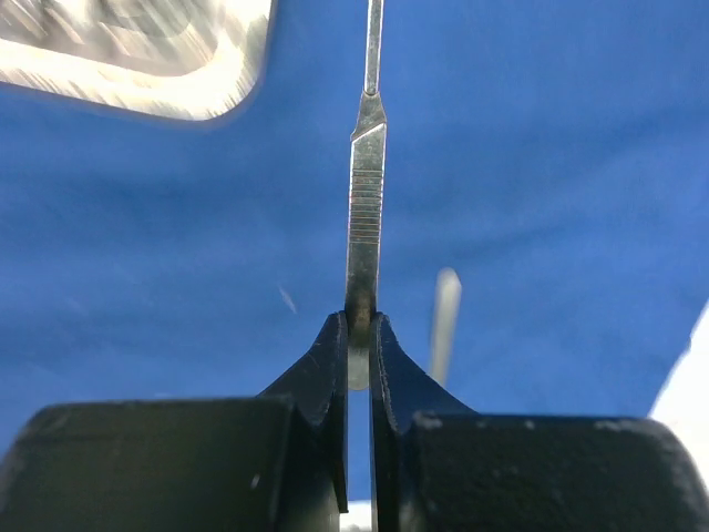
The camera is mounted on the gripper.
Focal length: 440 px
Input: Distance from camera: which is greater, the point at (505, 62) or the point at (567, 385)?
Output: point at (567, 385)
Input: Which sits closer to the camera, the point at (656, 467) or the point at (424, 362), in this frame?
Output: point at (656, 467)
Input: I'd like to know the distance between the point at (630, 140) and the point at (505, 62). Use inches. Number only.
Output: 2.9
Input: What's the distance between the point at (71, 302) and the point at (656, 467) in inches? Number only.
Output: 9.6
Input: What distance separates the point at (630, 140) from the camera in inches? Number only.
Output: 8.0
Input: how far is the point at (522, 133) from the point at (424, 362) in real life
Use inches. Number only.
Output: 5.7
